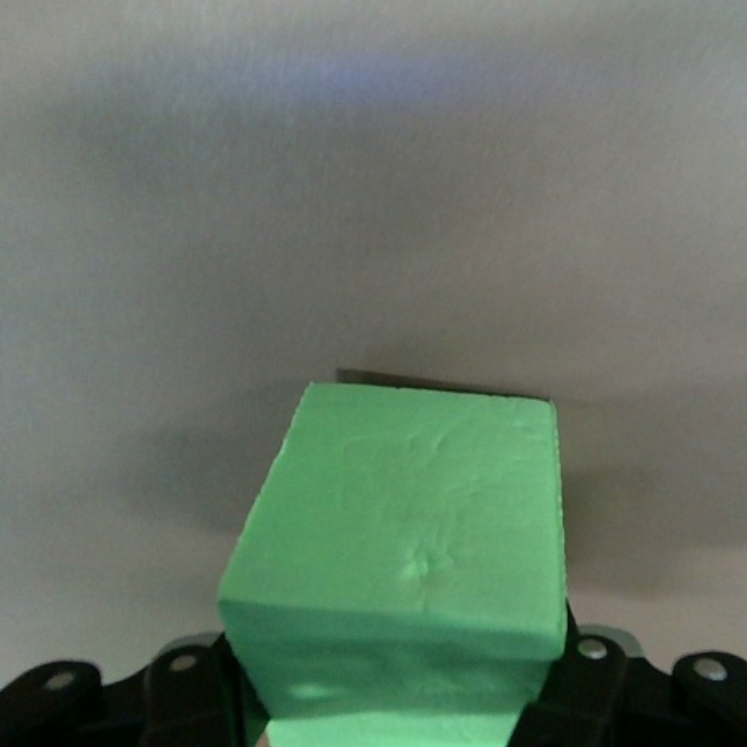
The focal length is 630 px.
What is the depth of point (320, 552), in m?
0.11
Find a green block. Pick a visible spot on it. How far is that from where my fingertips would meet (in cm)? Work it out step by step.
Where the fingertips would meet: pixel (414, 587), depth ≈ 16.4 cm
Green block: pixel (392, 587), depth ≈ 10.6 cm
Forward = object depth - fingertip depth = 10.6 - 16.4 = -5.8 cm
Right of the fingertips ≈ 0.0 cm
Down from the fingertips ≈ -2.1 cm
Total distance = sqrt(forward^2 + right^2 + down^2) = sqrt((-5.8)^2 + 0.0^2 + (-2.1)^2) = 6.2 cm
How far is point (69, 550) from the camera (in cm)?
21.4
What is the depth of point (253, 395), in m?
0.17
